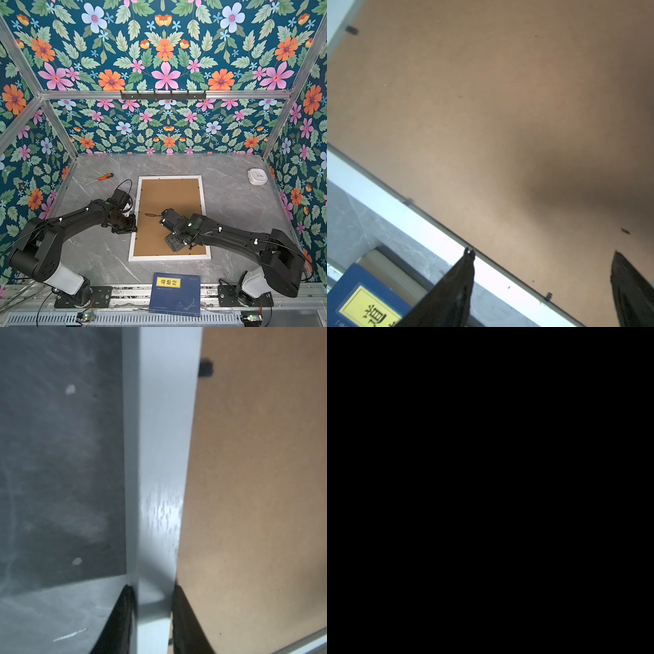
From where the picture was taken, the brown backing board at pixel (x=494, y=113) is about 14.4 cm away.
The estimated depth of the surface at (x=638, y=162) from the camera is 12.2 cm.
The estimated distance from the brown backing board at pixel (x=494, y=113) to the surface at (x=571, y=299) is 16.3 cm.
